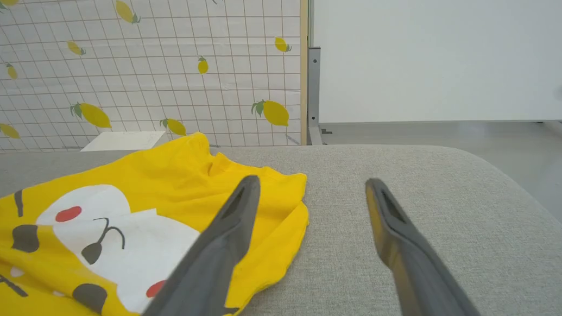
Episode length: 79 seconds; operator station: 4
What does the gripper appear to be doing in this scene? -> It seems to be getting ready to handle or fold a piece of cloth.
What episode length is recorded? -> 79 seconds
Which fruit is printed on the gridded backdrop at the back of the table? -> The backdrop is printed with yellow lemons.
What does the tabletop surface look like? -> It is a plain grey, finely speckled surface with a rounded corner.
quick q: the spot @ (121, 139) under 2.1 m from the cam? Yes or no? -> Yes
